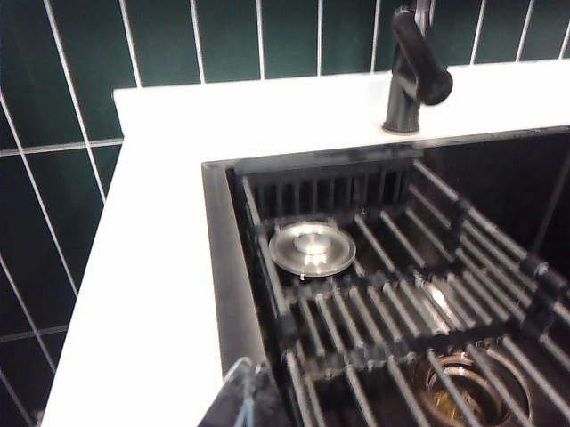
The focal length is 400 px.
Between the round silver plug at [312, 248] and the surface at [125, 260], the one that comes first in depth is the surface at [125, 260].
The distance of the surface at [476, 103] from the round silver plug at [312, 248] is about sixteen inches.
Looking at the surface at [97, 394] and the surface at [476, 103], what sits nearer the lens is the surface at [97, 394].
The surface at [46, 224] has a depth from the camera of twenty-two inches.
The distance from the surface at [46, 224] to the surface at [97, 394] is seventeen inches.
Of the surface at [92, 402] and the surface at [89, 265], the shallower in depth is the surface at [92, 402].
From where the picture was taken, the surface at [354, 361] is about twelve inches away.
